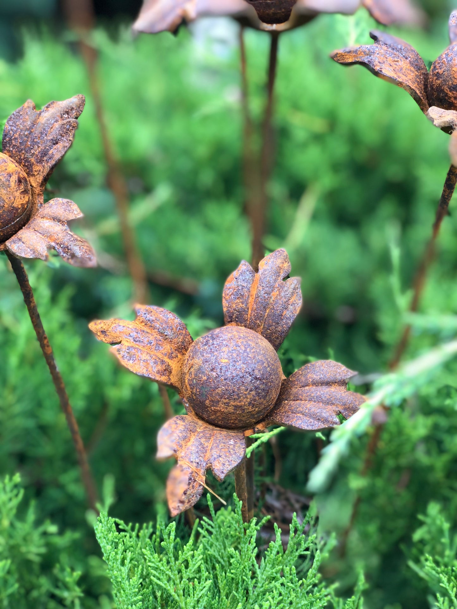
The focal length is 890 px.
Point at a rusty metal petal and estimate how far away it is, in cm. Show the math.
Location: (264, 298)
Opposite edges: (259, 333), (270, 254)
Size in pixels = √((270 − 259)² + (333 − 254)²) = 80 px
Physical size ≈ 3.6 cm
Distance = focal length × physical size ÷ size in pixels = 890 × 3.6 ÷ 80 = 40.0 cm
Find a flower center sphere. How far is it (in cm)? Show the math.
Location: (232, 377)
Opposite edges: (231, 428), (232, 325)
Size in pixels = √((232 − 231)² + (428 − 325)²) = 103 px
Physical size ≈ 4.3 cm
Distance = focal length × physical size ÷ size in pixels = 890 × 4.3 ÷ 103 = 37.2 cm
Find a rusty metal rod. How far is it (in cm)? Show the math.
Location: (57, 380)
Opposite edges: (7, 250), (97, 511)
Size in pixels = √((97 − 7)² + (511 − 250)²) = 276 px
Physical size ≈ 13.8 cm
Distance = focal length × physical size ÷ size in pixels = 890 × 13.8 ÷ 276 = 44.5 cm
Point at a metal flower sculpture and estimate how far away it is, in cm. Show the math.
Location: (229, 376)
Opposite edges: (158, 435), (299, 306)
Size in pixels = √((299 − 158)² + (435 − 306)²) = 191 px
Physical size ≈ 8.2 cm
Distance = focal length × physical size ÷ size in pixels = 890 × 8.2 ÷ 191 = 38.2 cm
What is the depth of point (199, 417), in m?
0.383
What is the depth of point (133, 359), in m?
0.374
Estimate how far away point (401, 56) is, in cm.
40.7
